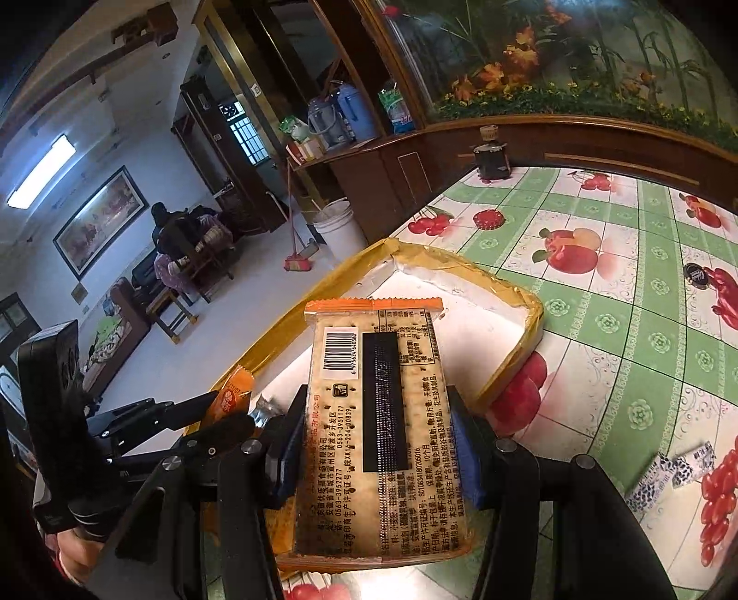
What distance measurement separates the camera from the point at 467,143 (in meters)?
1.035

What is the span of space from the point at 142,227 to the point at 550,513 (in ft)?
17.105

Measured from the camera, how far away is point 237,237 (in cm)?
379.7

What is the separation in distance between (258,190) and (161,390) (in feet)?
8.752

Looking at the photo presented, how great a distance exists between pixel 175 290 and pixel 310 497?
3.678 m

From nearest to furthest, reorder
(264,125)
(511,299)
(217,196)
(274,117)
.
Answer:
1. (511,299)
2. (274,117)
3. (264,125)
4. (217,196)

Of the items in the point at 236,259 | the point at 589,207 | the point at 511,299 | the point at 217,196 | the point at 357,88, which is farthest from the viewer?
the point at 217,196

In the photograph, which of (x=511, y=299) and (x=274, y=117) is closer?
(x=511, y=299)

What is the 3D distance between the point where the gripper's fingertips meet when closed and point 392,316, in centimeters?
3.8

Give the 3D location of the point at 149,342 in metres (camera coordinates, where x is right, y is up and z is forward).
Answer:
(-3.023, -0.323, 2.890)

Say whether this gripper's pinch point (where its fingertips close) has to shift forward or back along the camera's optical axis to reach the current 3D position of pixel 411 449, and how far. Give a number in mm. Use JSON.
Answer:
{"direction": "back", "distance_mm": 42}

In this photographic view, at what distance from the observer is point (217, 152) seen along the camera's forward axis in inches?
107.00

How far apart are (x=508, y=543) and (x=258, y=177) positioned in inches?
156.25

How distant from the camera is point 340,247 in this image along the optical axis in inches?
75.94

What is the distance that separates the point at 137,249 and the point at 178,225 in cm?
200.3

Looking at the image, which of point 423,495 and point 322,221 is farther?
point 322,221

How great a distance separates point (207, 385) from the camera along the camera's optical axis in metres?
1.680

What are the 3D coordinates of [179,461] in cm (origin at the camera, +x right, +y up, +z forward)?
(-5.9, -4.3, 6.2)

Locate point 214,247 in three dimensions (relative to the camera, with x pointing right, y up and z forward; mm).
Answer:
(-1826, 803, 2766)

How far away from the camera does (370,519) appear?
0.230ft

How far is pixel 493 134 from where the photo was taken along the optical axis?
37.1 centimetres

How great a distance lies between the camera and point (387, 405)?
100 mm

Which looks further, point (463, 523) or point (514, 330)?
point (514, 330)

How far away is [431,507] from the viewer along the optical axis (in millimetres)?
73

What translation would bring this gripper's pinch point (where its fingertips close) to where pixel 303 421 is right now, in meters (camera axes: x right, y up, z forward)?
(-0.027, 0.000, -0.037)

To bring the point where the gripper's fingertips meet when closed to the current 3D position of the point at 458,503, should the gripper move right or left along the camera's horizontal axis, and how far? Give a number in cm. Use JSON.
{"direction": "right", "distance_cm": 2.5}

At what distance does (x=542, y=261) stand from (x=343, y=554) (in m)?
0.291
